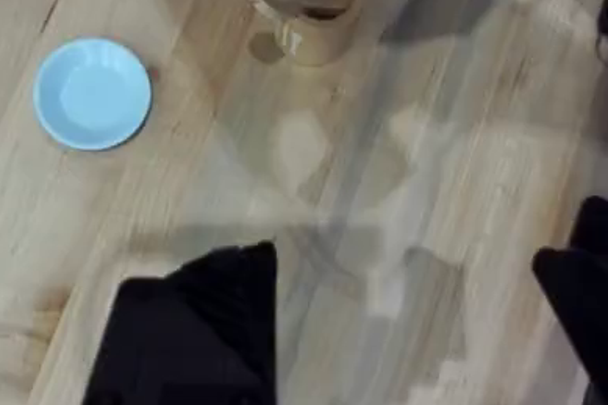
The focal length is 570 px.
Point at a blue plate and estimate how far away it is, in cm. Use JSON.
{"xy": [92, 83], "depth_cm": 39.9}
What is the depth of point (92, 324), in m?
0.384
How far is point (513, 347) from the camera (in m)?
0.401
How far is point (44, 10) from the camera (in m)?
0.406
